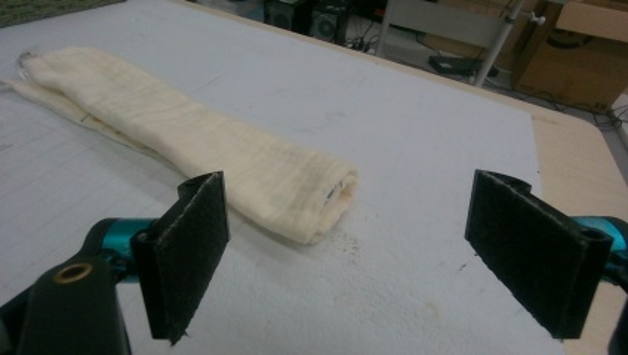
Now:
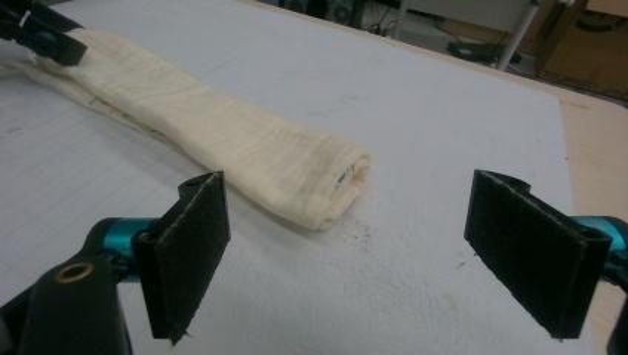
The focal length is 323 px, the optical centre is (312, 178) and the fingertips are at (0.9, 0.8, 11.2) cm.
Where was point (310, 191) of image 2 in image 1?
[301, 206]
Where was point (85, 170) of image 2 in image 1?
[78, 188]
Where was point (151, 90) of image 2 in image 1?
[144, 108]
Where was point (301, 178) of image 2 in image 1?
[292, 194]
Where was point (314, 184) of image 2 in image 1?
[305, 199]
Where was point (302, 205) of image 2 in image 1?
[294, 220]
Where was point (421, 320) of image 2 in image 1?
[406, 328]
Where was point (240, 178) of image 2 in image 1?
[233, 194]
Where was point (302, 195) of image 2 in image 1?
[294, 211]
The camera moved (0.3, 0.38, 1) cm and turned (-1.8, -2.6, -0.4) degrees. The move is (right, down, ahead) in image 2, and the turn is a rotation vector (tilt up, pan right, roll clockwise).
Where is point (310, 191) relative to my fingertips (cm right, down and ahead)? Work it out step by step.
Same point in image 1: (301, 206)
Lens distortion: small
With the camera's turn undone = (301, 206) rotated by (1.8, 2.6, 0.4) degrees = (316, 196)
Parallax in x = 316 − 310 = 6 px, too small to triangulate
Depth ≈ 18.5 cm
Right of the camera = (x − centre x) × depth / focal length = (310 − 312) × 18.5 / 323 = -0.1 cm
Down from the camera = (y − centre y) × depth / focal length = (191 − 178) × 18.5 / 323 = 0.7 cm
From the fingertips = (right, down, depth) − fingertips = (-0.1, 0.7, 18.5) − (0.9, 0.8, 11.2) = (-1.0, -0.1, 7.3) cm
Between the fingers? no
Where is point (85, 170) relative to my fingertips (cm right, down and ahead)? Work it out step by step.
Same point in image 1: (78, 188)
Lens distortion: small
With the camera's turn undone = (78, 188) rotated by (1.8, 2.6, 0.4) degrees = (100, 176)
Parallax in x = 100 − 85 = 15 px
Pixels from centre = 100 − 312 = -212 px
Depth = (focal length × move right − pixels from centre × move ahead) / parallax = (323 × 0.3 − (-212) × 1) / 15 = (96.9 − (-212)) / 15 = 308.9 / 15 = 20.6 cm
Right of the camera ≈ -14.7 cm
Down from the camera ≈ -0.5 cm
From the fingertips = (right, down, depth) − fingertips = (-14.7, -0.5, 20.6) − (0.9, 0.8, 11.2) = (-15.6, -1.3, 9.4) cm
Between the fingers? no
